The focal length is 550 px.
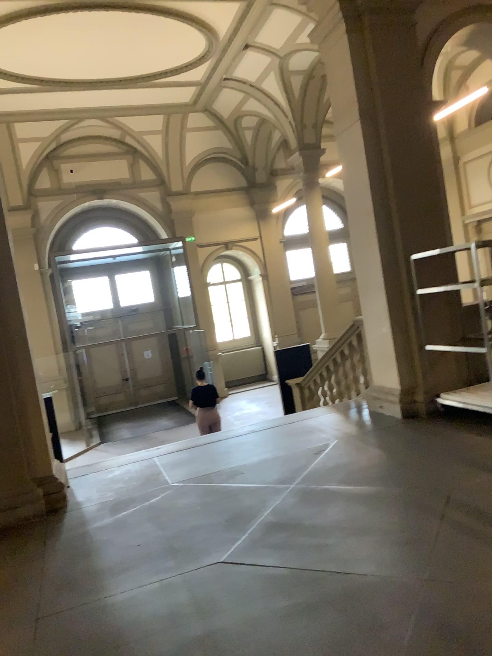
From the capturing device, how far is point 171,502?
4242mm

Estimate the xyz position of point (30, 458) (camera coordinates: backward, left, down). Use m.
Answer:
(-4.51, 1.79, 1.09)

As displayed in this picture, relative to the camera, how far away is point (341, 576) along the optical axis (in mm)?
2787

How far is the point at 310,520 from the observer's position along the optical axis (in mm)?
3523

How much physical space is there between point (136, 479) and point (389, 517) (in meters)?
2.49

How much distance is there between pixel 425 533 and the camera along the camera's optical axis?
10.2 feet

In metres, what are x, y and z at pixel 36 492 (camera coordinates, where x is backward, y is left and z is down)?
(-4.43, 1.71, 1.35)

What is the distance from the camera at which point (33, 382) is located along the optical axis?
472 centimetres

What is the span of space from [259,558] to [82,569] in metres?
1.12

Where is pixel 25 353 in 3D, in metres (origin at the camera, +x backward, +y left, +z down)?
(-4.64, 1.88, 0.23)

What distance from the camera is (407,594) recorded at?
2.55 m

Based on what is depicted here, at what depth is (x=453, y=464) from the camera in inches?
160

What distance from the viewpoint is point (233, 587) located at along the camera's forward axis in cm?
285

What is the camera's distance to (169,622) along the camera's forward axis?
2631mm
